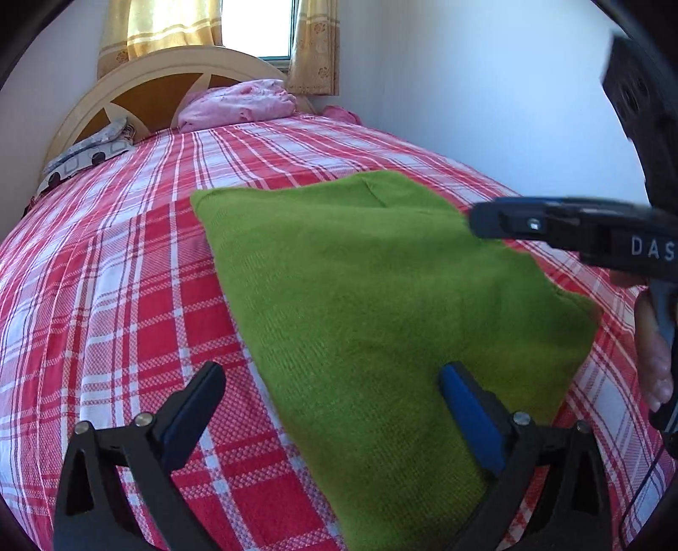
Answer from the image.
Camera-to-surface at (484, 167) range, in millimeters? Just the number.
1166
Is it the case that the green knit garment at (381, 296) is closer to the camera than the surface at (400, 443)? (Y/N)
N
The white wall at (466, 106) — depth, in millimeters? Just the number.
1074
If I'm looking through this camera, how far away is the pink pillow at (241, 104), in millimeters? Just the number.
895
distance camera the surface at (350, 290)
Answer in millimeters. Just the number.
125
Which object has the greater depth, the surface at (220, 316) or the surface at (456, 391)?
surface at (220, 316)
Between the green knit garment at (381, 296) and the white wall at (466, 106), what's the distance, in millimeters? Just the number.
1622
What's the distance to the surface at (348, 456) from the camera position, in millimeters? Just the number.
79
